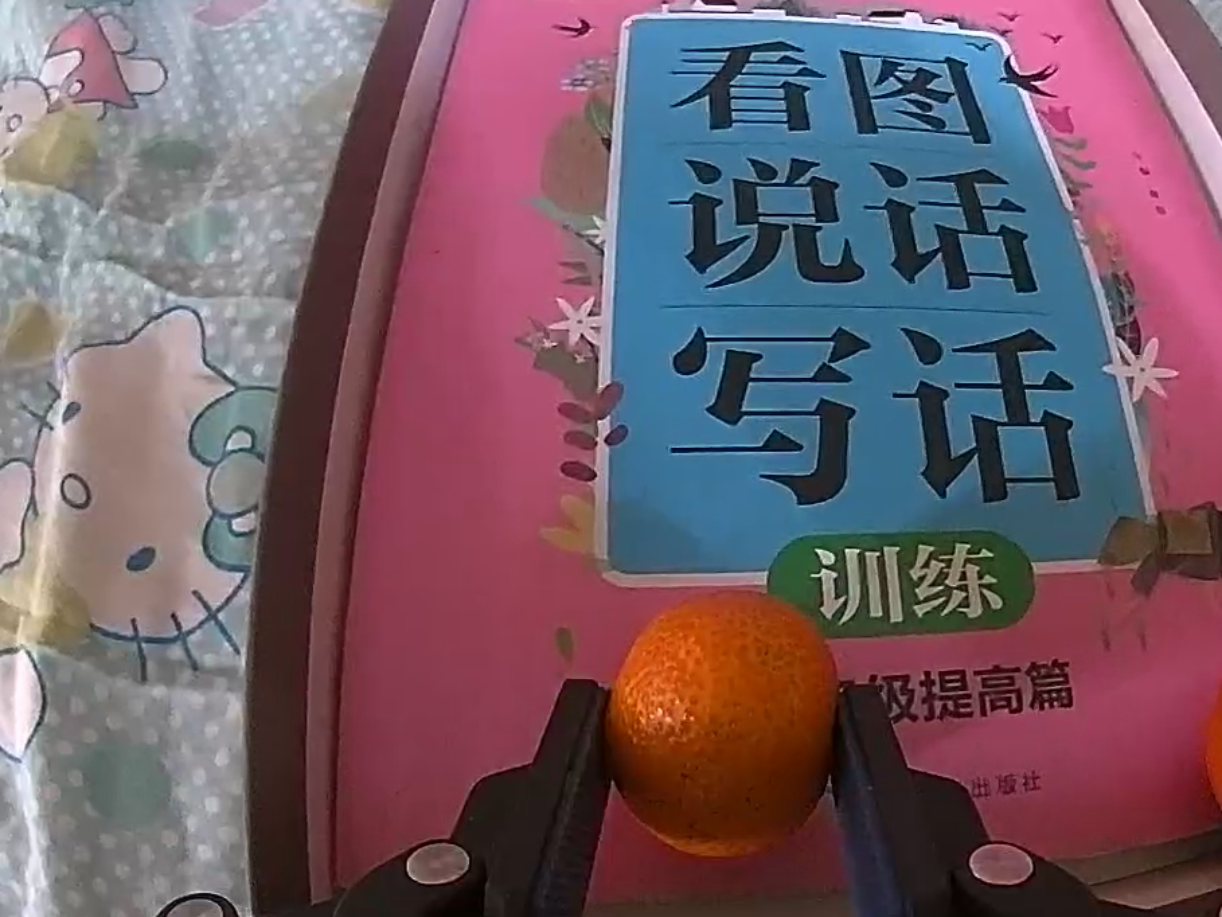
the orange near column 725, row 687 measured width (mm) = 31
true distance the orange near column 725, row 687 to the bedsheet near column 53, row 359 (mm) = 197
